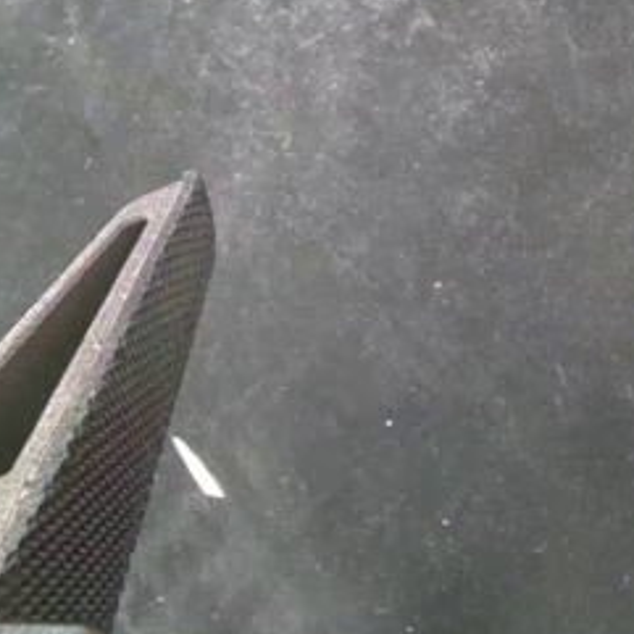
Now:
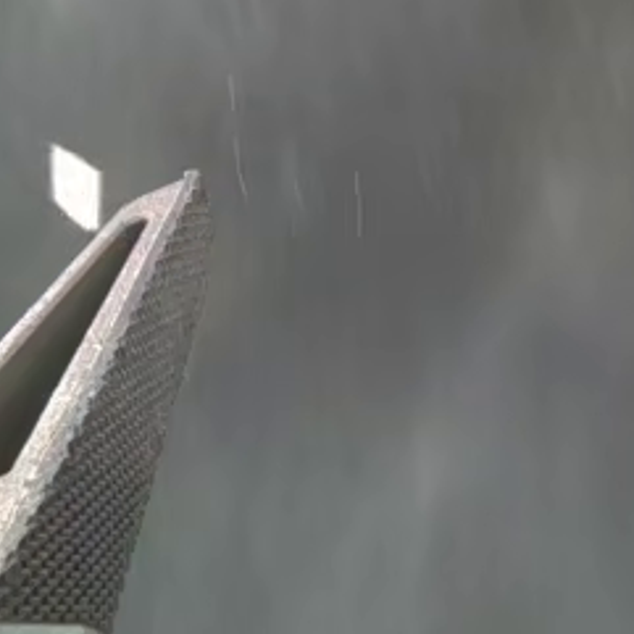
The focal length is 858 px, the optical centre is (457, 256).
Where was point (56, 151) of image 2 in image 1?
[181, 426]
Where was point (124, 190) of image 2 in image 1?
[245, 498]
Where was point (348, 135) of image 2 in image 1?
[524, 509]
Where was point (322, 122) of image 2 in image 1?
[493, 481]
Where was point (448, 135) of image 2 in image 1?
out of view
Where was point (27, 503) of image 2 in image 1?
on the gripper
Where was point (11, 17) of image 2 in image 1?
hidden
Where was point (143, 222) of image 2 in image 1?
on the gripper
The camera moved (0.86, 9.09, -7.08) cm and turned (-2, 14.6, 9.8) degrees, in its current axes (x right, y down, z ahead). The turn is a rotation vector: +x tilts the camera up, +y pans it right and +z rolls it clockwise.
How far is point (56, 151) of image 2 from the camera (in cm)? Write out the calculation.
In image 1: (181, 426)
Lens distortion: small
With the camera's turn undone = (181, 426) rotated by (2, -14.6, -9.8) degrees = (-47, 483)
Shift in y = 483 - 151 = 332 px
Pixels from centre = 483 - 256 = 227 px
Depth = (focal length * move down - pixels from centre * move ahead) / shift = (858 * 9.09 - 227 * (-7.08)) / 332 = (7799.22 - (-1607.16)) / 332 = 9406.38 / 332 = 28.3 cm
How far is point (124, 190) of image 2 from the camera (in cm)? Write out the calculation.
In image 1: (245, 498)
Lens distortion: small
With the camera's turn undone = (245, 498) rotated by (2, -14.6, -9.8) degrees = (45, 542)
Shift in y = 542 - 190 = 352 px
Pixels from centre = 542 - 256 = 286 px
Depth = (focal length * move down - pixels from centre * move ahead) / shift = (858 * 9.09 - 286 * (-7.08)) / 352 = (7799.22 - (-2024.88)) / 352 = 9824.1 / 352 = 27.9 cm
